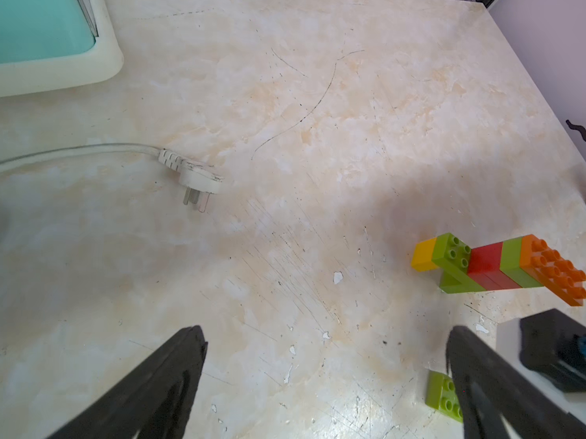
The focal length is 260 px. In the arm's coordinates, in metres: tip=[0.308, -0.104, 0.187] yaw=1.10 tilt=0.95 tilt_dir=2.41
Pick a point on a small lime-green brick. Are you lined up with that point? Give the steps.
Small lime-green brick: at (442, 400)
Spot straight below the gripper: (258, 331)
Error right in the image ≈ 0.186 m
Error up in the image ≈ -0.061 m
Image right, in the arm's axes = (cos(yaw), sin(yaw)) = (cos(1.10), sin(1.10)) = (0.454, 0.891)
Image up, in the arm's axes = (-sin(yaw), cos(yaw)) = (-0.891, 0.454)
Move = error right × image right + error up × image up = 0.186 × (0.454, 0.891) + (-0.061) × (-0.891, 0.454) = (0.139, 0.138) m
Target = tip + move = (0.308, -0.104) + (0.139, 0.138) = (0.447, 0.034) m
Length of the move = √(0.139² + 0.138²) = 0.196 m
Lined up (within 0.02 m)? 0.196 ≥ 0.02, so no
